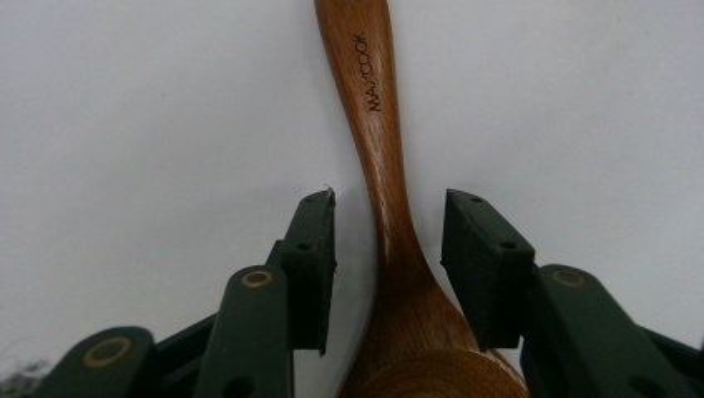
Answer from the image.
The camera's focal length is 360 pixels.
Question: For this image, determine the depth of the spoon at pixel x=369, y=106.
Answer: Close to 11.5 centimetres.

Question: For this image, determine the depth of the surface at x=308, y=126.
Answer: Close to 12.5 centimetres.

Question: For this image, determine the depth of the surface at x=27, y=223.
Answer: Close to 12.2 centimetres.

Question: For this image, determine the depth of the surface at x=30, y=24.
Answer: Close to 12.8 centimetres.

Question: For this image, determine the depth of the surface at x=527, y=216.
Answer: Close to 12.4 centimetres.

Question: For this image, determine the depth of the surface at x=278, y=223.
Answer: Close to 12.3 centimetres.

